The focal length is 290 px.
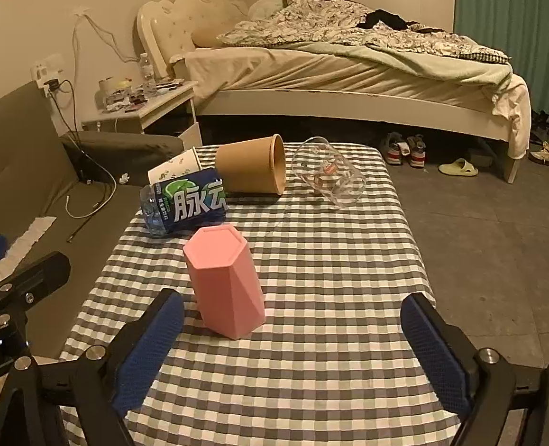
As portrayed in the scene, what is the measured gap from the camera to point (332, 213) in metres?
0.395

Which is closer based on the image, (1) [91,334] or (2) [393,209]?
(1) [91,334]

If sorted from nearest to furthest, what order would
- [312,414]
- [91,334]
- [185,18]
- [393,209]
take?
[312,414] < [91,334] < [393,209] < [185,18]

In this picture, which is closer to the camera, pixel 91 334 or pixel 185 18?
pixel 91 334

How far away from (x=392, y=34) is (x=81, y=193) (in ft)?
5.479

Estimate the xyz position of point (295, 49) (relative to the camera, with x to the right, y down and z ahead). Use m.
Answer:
(0.091, -0.862, 1.269)

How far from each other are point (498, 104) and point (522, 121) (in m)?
0.176

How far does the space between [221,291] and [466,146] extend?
1.852 m

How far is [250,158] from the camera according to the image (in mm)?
391

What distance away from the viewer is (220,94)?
1.432 m

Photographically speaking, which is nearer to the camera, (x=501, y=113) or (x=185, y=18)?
(x=501, y=113)

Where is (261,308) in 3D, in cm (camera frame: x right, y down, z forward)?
(-1.2, 8.1, 26.7)

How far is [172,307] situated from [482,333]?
95.9cm

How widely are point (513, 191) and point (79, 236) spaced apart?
6.456 feet

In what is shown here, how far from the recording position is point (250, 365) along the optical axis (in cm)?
24.3

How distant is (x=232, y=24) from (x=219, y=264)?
6.285ft

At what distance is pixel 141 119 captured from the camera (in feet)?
3.393

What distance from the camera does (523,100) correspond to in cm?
97.3

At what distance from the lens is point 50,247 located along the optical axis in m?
0.678

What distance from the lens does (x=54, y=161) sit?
33.42 inches

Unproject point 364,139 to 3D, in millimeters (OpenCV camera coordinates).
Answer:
(539, -500, 1645)

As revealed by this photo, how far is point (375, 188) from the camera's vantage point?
1.417 ft

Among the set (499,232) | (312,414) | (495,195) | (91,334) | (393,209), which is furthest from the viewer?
(495,195)
